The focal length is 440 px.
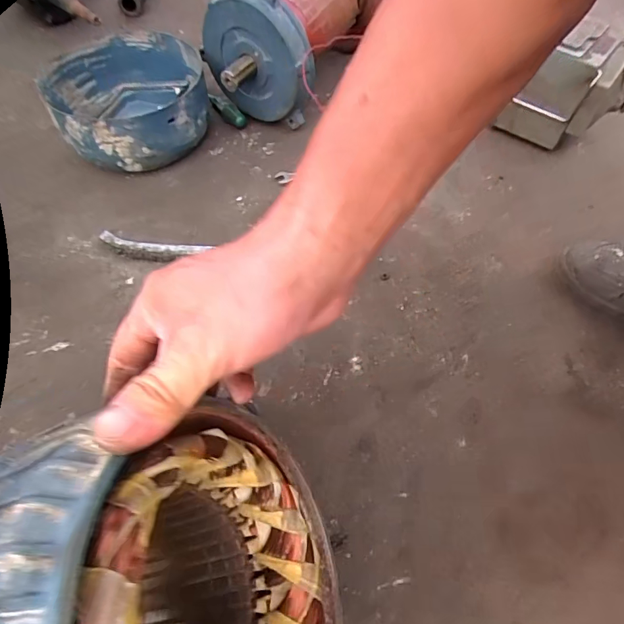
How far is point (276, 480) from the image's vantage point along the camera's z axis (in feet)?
0.86

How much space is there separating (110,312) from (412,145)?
1.403ft

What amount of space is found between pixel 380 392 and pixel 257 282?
30.8 centimetres

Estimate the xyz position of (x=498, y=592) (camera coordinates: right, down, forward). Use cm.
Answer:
(15.1, 22.7, 35.4)

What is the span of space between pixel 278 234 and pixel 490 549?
13.39 inches

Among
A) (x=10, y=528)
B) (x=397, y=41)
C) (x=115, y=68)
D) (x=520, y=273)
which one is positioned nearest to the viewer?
(x=10, y=528)

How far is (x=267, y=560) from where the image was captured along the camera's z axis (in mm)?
265

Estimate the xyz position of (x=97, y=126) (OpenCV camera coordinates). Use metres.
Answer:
(-0.270, -0.234, 0.551)

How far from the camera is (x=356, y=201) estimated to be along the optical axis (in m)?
0.19

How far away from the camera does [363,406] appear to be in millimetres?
450

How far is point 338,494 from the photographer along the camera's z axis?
0.40 meters

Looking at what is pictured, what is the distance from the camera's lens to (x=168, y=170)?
0.63 meters

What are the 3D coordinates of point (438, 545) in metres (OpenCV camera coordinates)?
(0.108, 0.201, 0.377)

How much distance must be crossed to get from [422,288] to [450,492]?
234 millimetres

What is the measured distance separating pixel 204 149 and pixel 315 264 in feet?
1.81

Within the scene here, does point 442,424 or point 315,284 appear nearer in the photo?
point 315,284

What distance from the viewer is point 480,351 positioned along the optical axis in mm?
483

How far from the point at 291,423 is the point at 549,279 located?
355mm

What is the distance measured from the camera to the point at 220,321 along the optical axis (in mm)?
180

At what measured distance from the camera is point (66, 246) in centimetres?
56.8

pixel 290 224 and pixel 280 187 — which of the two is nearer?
pixel 290 224

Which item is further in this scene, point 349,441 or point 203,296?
point 349,441

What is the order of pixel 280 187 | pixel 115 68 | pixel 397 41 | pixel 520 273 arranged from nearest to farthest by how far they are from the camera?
pixel 397 41
pixel 520 273
pixel 280 187
pixel 115 68
